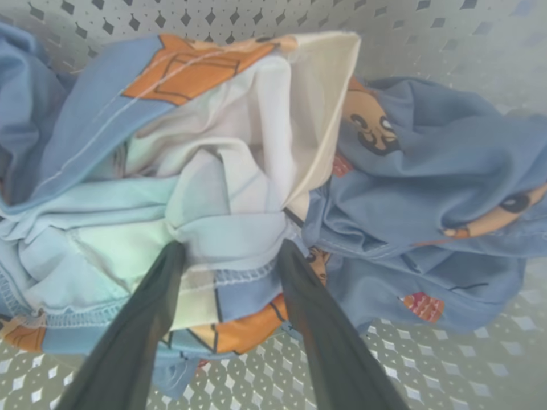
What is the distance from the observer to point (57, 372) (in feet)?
0.458

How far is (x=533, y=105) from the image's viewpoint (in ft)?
0.358

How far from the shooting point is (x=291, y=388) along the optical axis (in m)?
0.183

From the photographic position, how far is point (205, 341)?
105 mm

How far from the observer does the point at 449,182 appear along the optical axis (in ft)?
0.354
